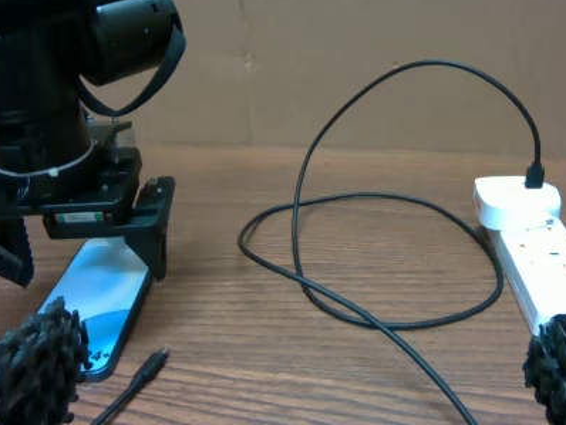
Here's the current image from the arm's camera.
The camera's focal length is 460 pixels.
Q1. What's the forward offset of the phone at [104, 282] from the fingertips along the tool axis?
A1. 0.226 meters

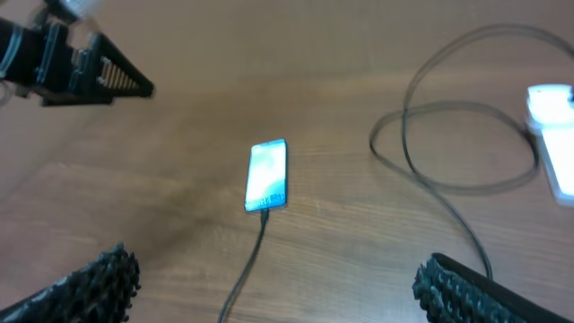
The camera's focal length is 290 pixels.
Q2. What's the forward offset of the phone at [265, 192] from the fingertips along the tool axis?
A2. 0.367 meters

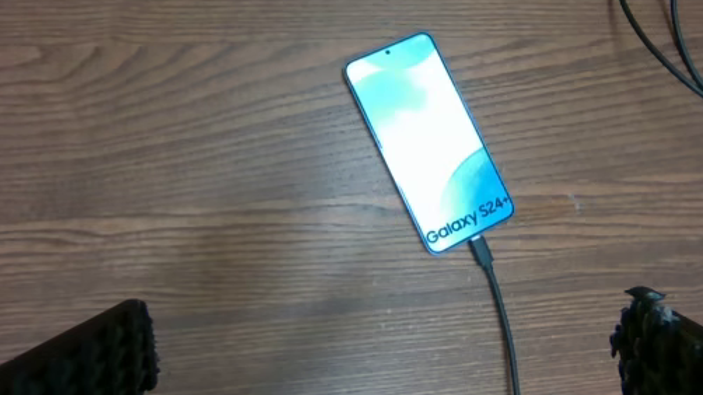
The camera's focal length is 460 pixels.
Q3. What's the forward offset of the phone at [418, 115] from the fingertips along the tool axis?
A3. 0.254 meters

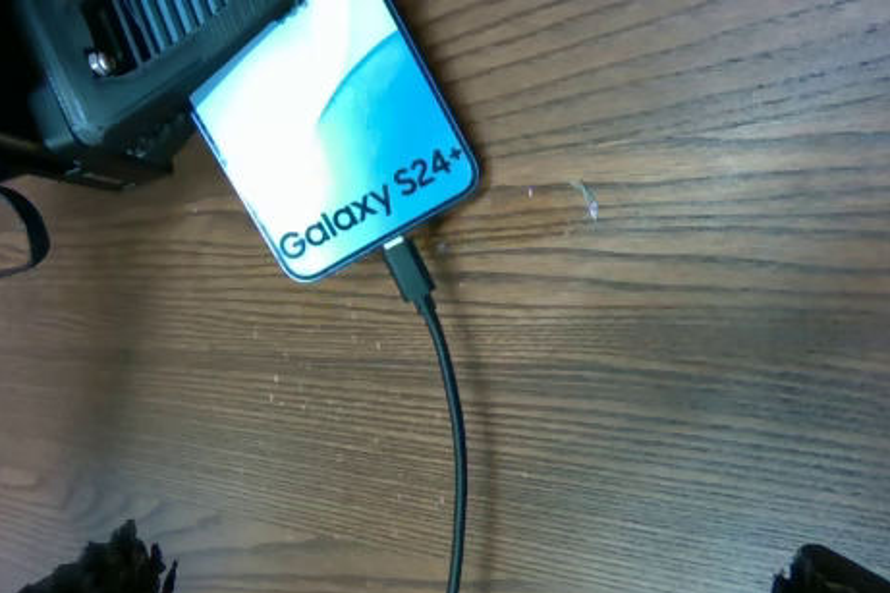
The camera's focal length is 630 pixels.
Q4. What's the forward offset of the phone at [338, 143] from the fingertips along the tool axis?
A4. 0.150 meters

